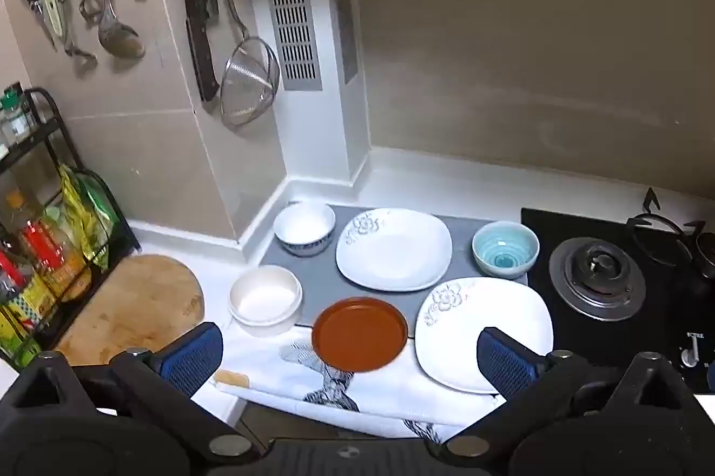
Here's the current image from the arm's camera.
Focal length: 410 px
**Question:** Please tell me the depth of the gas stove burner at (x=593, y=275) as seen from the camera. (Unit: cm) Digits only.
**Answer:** 60.9

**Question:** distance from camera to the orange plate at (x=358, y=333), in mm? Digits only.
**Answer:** 614

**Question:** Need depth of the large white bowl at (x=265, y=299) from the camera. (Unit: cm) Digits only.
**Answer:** 66.8

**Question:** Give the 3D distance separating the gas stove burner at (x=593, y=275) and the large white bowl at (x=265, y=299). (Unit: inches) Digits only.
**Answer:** 22.3

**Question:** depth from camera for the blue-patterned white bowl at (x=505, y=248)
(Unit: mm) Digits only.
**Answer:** 705

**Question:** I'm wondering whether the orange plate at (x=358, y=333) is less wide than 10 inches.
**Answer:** Yep.

